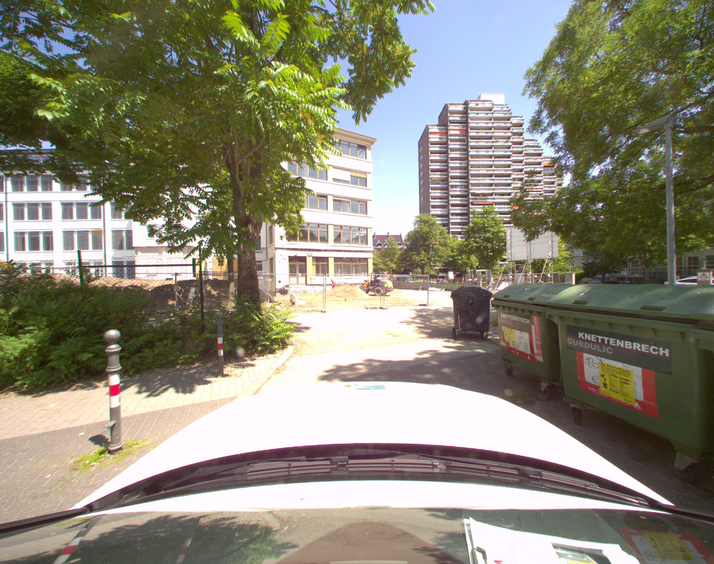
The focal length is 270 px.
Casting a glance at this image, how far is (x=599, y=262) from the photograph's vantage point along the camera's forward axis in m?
40.5

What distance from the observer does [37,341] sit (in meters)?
3.90

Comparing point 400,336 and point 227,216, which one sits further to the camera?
point 400,336

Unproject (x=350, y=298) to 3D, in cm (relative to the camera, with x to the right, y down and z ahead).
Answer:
(-101, 157, 2383)

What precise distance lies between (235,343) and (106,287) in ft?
9.11

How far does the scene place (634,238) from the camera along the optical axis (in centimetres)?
1367

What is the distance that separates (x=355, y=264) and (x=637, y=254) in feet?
132

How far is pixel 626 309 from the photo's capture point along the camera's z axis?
2.26m

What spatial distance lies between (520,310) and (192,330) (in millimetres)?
6417

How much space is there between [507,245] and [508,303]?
2868cm

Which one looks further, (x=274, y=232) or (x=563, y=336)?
(x=274, y=232)

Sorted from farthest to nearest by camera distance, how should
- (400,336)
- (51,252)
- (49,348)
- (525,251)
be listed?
(51,252)
(525,251)
(400,336)
(49,348)

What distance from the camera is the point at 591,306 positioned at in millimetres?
2533

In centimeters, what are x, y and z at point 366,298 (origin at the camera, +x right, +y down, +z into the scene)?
(38, 165, 2414)

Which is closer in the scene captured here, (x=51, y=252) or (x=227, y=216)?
(x=227, y=216)

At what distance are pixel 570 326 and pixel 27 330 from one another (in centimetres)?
747

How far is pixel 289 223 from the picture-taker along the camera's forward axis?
1637cm

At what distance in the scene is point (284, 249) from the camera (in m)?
31.9

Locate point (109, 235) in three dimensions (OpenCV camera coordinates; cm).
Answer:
(-3474, -617, 3672)

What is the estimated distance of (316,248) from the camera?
33628 mm

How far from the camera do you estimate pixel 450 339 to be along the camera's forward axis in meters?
7.16

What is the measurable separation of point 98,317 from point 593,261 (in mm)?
55268

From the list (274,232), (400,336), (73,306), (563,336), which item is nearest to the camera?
(563,336)
